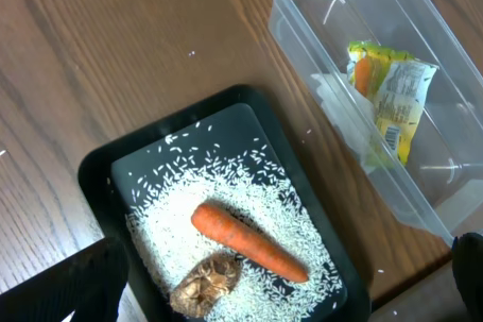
What width must the gripper clear to close on the carrot at [214, 222]? Report lengths in m. Digits only.
0.024
What's the biggest dimension of the carrot at [214, 222]? Report lengths in m. Digits only.
0.131
